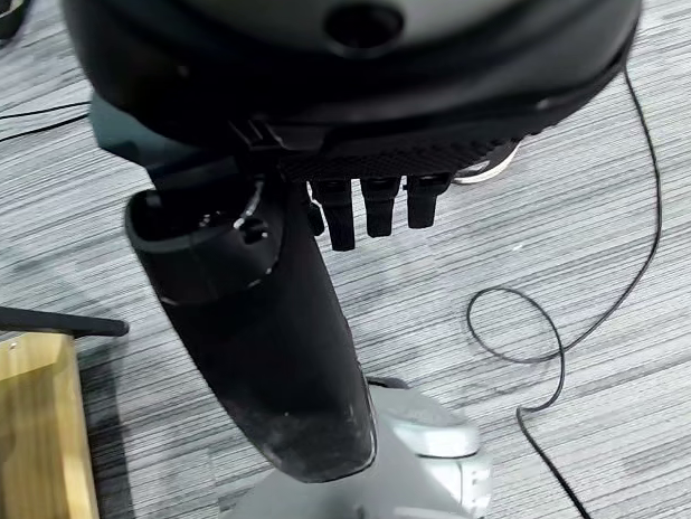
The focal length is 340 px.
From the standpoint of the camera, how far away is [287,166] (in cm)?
6.4

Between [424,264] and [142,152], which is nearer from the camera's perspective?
[142,152]

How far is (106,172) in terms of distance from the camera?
0.688 m

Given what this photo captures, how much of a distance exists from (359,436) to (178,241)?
0.083 meters

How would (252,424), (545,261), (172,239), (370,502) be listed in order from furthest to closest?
(545,261) > (370,502) > (252,424) > (172,239)

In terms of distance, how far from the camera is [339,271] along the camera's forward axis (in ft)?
1.946

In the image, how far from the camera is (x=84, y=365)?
0.586 metres

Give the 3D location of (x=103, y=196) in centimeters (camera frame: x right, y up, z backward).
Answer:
(-48.4, 12.6, -67.4)

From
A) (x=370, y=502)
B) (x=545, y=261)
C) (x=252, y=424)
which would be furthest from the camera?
(x=545, y=261)

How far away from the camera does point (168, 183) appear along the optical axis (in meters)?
0.064

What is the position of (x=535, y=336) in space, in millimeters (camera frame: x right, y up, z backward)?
(300, -121, -532)

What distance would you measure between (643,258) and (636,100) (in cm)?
28.8

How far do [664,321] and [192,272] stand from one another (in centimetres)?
69.5

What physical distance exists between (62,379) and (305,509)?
593mm

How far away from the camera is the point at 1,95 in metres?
0.779

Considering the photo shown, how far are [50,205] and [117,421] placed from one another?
1.507 ft

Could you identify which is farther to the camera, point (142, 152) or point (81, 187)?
point (81, 187)

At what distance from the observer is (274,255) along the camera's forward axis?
0.218 feet

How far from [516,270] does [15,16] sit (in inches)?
48.48

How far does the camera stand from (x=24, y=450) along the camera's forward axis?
495 mm

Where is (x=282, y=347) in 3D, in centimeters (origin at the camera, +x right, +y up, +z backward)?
(-1.5, -2.0, -7.6)

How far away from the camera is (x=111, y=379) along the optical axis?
0.574 metres

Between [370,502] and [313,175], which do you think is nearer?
[313,175]
